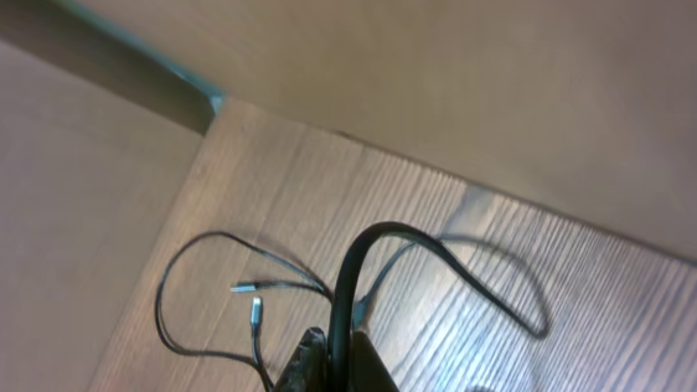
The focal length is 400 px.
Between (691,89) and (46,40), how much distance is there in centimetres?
51.1

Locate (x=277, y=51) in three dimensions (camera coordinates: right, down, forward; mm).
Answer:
(-48, -97, 270)

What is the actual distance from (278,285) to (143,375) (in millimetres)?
247

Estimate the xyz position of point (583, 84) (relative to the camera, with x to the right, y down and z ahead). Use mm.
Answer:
(84, -40, 144)

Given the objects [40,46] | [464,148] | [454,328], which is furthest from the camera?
[40,46]

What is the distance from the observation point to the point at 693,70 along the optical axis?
113mm

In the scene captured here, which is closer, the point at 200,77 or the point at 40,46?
the point at 40,46

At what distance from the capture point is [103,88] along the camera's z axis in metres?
0.45

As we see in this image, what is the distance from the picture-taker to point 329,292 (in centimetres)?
42.7

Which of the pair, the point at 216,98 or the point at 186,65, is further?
the point at 216,98

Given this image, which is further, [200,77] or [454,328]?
[200,77]

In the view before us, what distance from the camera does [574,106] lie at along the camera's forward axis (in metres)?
0.16

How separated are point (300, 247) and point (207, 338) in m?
0.17

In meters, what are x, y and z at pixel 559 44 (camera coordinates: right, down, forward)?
(0.067, -0.048, 0.128)

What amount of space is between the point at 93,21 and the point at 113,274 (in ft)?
1.06

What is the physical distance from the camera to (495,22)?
0.13 metres

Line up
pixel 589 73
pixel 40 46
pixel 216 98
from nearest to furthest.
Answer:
pixel 589 73 → pixel 40 46 → pixel 216 98

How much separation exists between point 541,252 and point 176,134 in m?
0.47

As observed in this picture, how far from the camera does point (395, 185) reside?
0.42 meters

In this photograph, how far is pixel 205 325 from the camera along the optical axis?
49.9cm

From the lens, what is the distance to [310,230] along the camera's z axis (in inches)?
18.10

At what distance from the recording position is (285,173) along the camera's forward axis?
0.50m

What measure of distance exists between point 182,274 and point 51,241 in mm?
155
